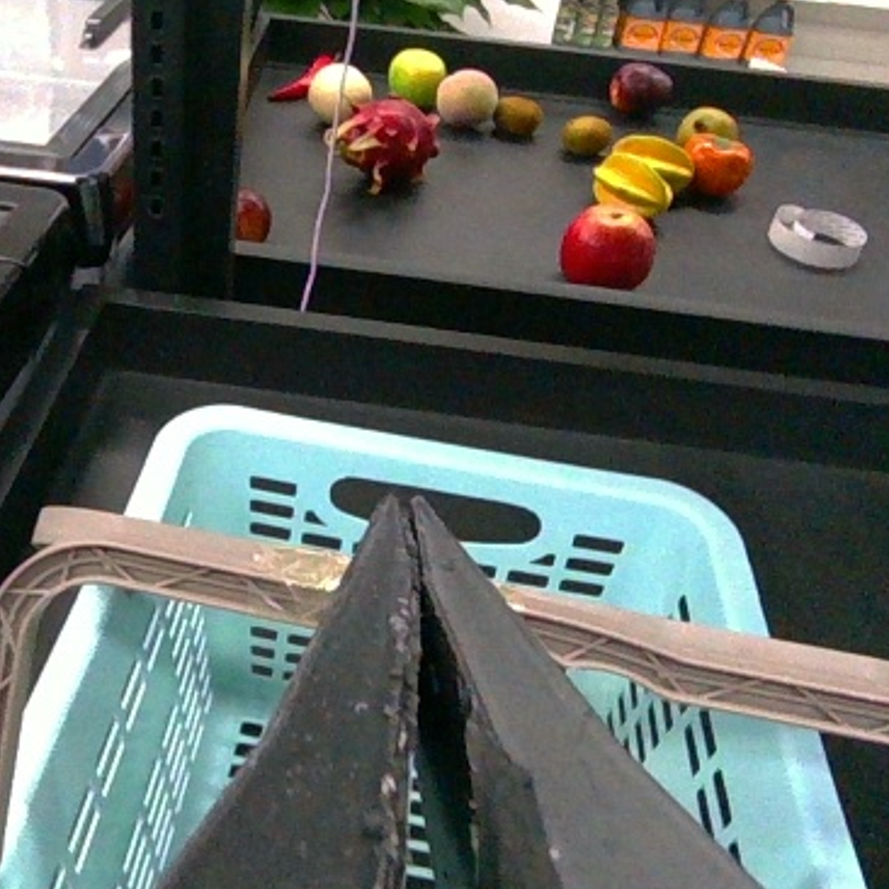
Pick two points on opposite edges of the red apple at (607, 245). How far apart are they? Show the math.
Real size ≈ 9.2 cm
Edge pixels: (563, 240), (654, 252)
Size in pixels = √((654 − 563)² + (252 − 240)²) = 92 px
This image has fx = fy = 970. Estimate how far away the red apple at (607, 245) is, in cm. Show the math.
Distance from the camera = focal length × real size / size in pixels = 970 × 9.2 / 92 = 97.0 cm
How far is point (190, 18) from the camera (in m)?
0.713
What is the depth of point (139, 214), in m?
0.799
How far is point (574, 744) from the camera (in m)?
0.067
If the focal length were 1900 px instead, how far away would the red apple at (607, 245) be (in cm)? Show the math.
Distance from the camera = focal length × real size / size in pixels = 1900 × 9.2 / 92 = 190.0 cm
